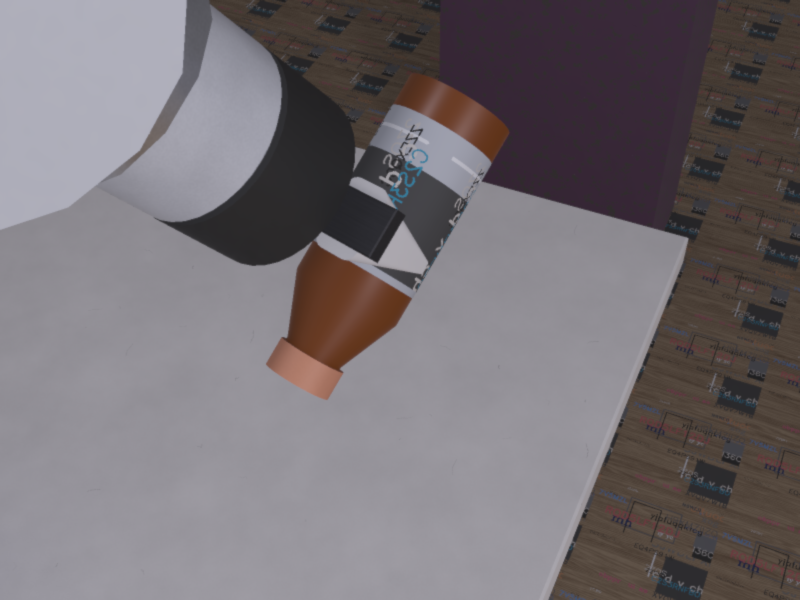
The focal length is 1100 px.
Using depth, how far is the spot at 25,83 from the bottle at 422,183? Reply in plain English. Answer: Straight-line distance, the spot at 25,83 to the bottle at 422,183: 0.200 meters.
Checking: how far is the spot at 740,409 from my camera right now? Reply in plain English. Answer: In this image, the depth of the spot at 740,409 is roughly 1.838 meters.
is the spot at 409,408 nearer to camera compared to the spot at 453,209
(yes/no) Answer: No
